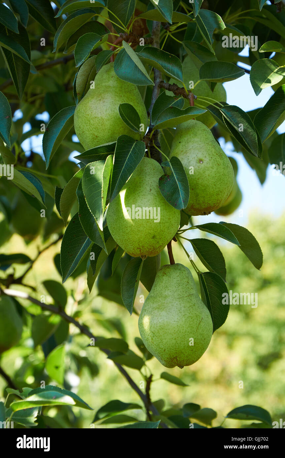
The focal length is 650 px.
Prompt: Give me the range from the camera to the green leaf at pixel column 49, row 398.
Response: 0.644 m

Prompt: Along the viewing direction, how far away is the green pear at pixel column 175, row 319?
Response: 0.613 m

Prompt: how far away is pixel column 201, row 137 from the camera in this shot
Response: 0.619 m

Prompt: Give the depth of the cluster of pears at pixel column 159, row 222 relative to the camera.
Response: 0.582 m

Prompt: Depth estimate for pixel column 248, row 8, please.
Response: 0.856 m

